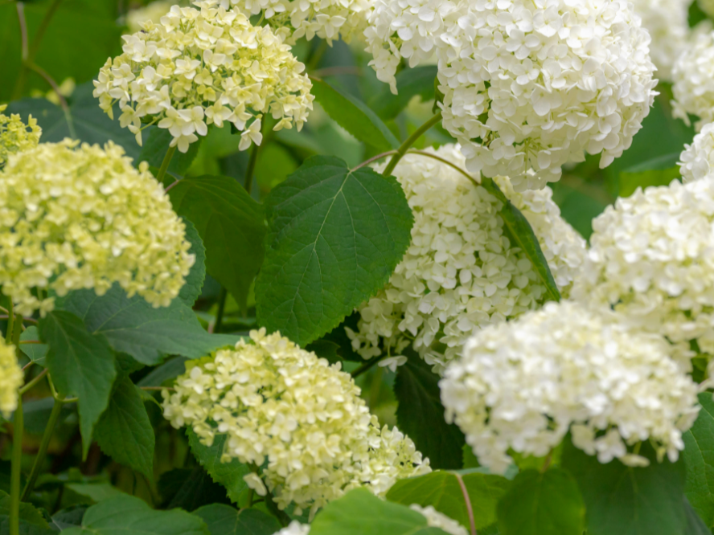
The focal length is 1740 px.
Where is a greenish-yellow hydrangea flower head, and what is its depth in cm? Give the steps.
Position in the image: (289, 421)
Opposite edges: (184, 374), (422, 472)
Size in the image = √((422 − 184)² + (472 − 374)²) = 257 px
Physical size ≈ 14.8 cm
Distance = focal length × physical size / size in the image = 1740 × 14.8 / 257 = 100.2 cm
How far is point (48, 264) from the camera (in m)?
0.920
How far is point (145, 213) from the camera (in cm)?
94.8
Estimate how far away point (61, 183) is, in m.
0.936
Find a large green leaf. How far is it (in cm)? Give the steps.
Position in the image: (329, 244)
Opposite edges: (280, 330), (371, 171)
Size in the image = √((371 − 280)² + (330 − 171)²) = 183 px
Physical size ≈ 11.6 cm
Distance = focal length × physical size / size in the image = 1740 × 11.6 / 183 = 110.3 cm
